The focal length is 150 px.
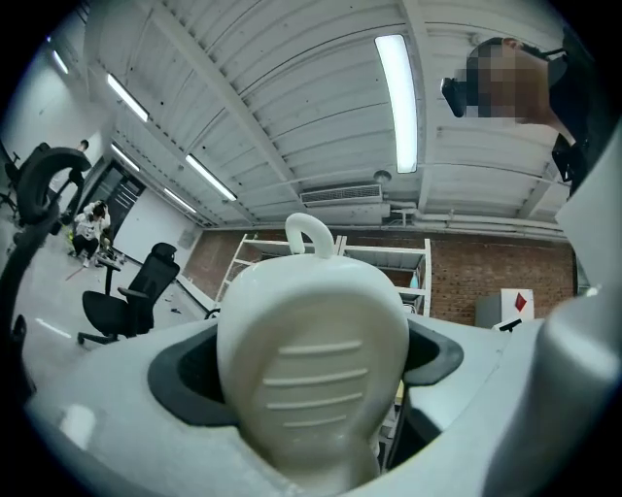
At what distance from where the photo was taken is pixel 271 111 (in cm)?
132.7

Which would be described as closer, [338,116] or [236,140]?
[338,116]

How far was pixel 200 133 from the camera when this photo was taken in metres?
1.69

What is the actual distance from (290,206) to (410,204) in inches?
88.29

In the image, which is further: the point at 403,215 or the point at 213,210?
the point at 213,210

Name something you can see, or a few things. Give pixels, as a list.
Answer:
- soap dish (311, 359)

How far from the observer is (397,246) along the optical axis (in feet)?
6.73

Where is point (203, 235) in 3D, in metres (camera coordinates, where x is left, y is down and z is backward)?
(4.469, -0.370, -5.245)

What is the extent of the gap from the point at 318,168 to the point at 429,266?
1.85 meters

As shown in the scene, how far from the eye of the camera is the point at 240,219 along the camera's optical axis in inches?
169.38

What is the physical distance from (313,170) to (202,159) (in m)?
2.26

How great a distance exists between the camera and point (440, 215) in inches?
60.23

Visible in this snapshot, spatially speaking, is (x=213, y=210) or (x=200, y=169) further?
(x=213, y=210)

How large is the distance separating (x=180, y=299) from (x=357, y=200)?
17.551 ft

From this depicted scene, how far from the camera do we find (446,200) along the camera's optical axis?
166.2cm

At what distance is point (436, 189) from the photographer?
1.60 meters

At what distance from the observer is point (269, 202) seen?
10.171ft

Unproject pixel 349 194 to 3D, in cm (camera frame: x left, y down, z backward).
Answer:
(-51.0, -68.5, -192.6)
